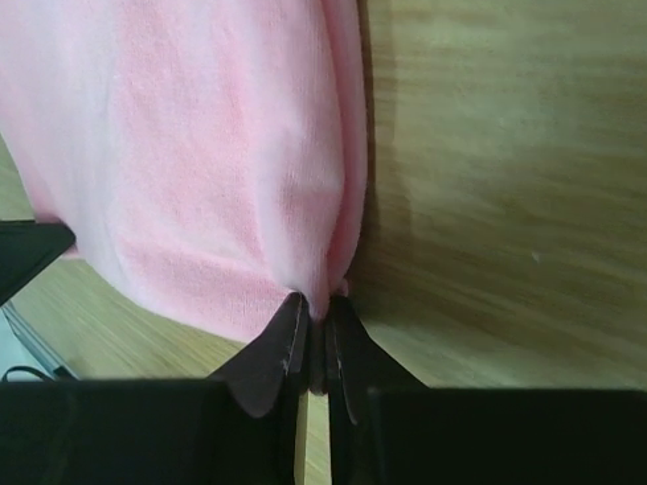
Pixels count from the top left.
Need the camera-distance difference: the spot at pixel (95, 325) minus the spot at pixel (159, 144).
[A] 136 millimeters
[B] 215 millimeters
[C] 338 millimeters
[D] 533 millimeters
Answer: [B]
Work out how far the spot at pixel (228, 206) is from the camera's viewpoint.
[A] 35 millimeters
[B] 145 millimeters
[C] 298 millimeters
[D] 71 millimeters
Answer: [B]
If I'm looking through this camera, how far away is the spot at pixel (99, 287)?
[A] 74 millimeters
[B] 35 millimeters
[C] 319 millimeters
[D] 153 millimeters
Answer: [C]
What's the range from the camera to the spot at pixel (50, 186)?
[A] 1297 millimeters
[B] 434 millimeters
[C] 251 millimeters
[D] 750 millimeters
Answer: [C]
